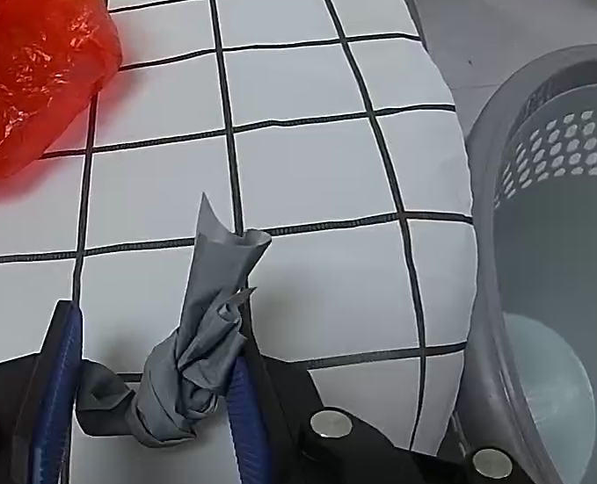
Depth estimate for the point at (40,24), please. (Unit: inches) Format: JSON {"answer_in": 5.8}
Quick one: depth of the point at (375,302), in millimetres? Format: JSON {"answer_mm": 144}
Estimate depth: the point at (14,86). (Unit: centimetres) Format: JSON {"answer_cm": 14.6}
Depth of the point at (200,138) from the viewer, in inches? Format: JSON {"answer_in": 6.7}
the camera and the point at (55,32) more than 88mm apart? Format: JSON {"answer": true}
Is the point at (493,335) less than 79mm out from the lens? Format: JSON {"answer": false}
